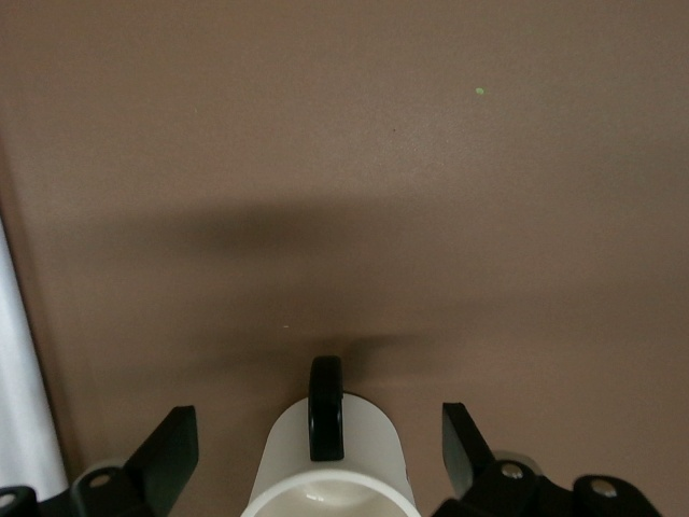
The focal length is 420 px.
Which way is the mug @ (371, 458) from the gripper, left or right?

right

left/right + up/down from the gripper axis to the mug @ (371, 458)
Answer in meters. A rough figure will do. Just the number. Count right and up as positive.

(0.02, -0.05)

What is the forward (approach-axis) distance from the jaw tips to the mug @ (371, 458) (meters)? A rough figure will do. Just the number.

0.04

